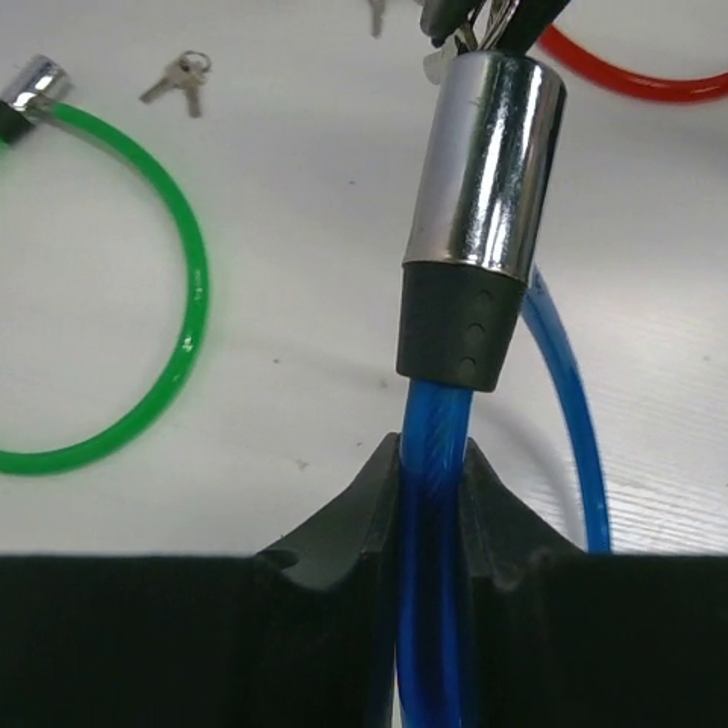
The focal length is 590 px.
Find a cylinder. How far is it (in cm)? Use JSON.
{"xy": [501, 99], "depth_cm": 10.3}
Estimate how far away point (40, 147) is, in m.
0.37
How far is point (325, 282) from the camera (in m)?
0.34
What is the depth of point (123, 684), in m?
0.03
